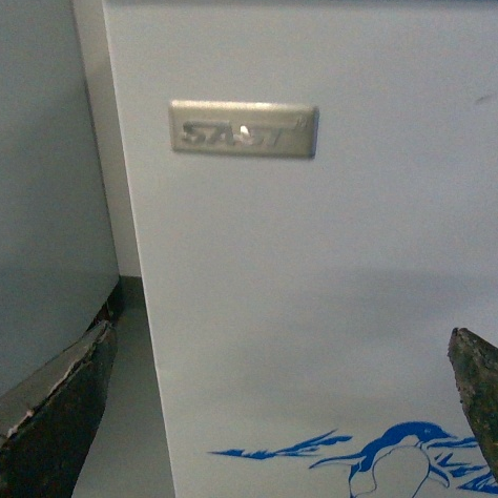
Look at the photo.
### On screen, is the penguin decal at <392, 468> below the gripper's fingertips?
yes

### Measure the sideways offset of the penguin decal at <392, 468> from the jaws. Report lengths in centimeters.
11 cm right

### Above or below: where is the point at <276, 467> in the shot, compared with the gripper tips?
below

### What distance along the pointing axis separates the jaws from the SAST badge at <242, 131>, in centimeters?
13 cm

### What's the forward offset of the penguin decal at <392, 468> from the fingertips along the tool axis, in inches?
5 in

